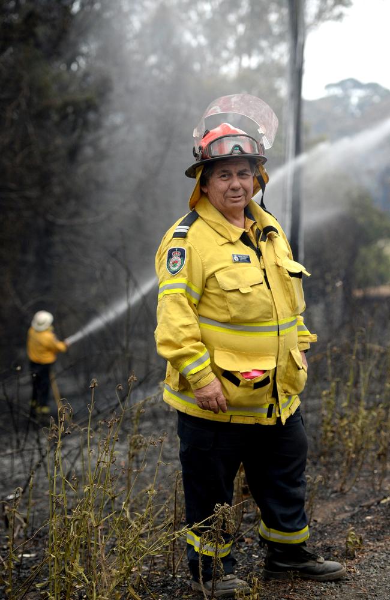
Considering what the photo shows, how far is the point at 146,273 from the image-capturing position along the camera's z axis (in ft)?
48.2

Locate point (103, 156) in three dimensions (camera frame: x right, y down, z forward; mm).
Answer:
(-2063, -3226, 13984)

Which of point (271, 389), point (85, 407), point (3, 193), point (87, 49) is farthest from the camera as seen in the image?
point (87, 49)

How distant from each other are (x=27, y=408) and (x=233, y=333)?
26.0ft

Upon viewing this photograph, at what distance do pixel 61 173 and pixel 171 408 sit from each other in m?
9.20

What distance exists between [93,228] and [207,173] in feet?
37.9

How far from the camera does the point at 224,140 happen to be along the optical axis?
8.66ft

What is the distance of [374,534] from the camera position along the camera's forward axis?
130 inches

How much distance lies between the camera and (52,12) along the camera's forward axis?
444 inches

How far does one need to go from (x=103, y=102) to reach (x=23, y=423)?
7.66 meters

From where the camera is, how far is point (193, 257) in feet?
8.30

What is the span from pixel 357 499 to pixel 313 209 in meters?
10.1

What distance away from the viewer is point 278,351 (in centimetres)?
257

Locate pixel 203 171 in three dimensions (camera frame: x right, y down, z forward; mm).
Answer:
(36, -563, 2725)

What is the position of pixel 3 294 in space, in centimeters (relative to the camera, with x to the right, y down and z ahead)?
(-340, -10, 1099)

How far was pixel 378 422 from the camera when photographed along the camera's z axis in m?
3.96

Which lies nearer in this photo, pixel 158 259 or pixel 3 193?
pixel 158 259

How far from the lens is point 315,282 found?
10883 millimetres

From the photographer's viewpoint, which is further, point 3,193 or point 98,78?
point 98,78

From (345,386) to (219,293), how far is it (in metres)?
2.71

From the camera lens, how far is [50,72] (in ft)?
37.4

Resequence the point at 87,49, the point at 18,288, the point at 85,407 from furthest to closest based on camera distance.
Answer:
the point at 87,49 > the point at 18,288 > the point at 85,407

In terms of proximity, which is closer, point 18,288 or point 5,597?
point 5,597
